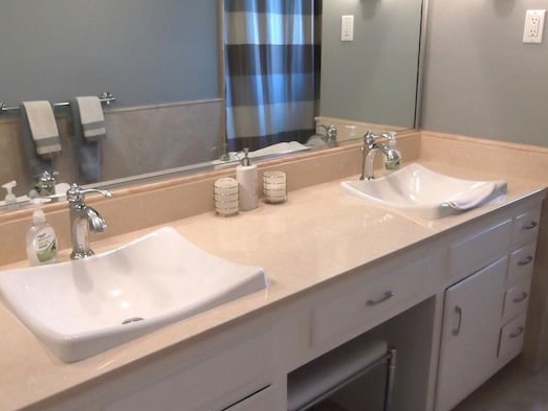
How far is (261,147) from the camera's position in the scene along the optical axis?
195 centimetres

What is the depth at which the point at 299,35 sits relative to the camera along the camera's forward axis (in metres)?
2.11

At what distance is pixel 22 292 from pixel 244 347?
47 centimetres

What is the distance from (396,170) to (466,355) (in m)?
0.70

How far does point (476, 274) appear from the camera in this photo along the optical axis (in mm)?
1816

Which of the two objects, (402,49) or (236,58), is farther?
(402,49)

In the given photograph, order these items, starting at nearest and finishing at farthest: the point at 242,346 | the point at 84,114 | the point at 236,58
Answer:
the point at 242,346 → the point at 84,114 → the point at 236,58

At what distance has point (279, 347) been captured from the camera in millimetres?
1224

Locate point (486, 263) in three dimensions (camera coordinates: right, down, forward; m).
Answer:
(0.69, 0.19, 1.86)

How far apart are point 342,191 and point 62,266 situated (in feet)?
3.26

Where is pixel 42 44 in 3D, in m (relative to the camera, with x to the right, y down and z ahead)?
(-0.67, -0.47, 1.61)

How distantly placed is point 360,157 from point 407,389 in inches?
33.6

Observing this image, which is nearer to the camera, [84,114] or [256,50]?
[84,114]

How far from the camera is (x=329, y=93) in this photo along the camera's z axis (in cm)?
224

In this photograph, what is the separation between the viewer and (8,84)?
61.1 inches

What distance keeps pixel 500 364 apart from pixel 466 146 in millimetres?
840

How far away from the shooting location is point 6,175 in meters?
1.44

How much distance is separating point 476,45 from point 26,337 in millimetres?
1873

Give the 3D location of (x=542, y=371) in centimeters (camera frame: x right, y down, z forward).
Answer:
(108, 67, 230)

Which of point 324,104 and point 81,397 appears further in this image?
point 324,104

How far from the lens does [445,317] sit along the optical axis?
173 cm

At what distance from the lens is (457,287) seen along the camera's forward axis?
5.69ft

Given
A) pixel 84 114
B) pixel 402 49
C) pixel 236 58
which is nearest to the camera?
pixel 84 114
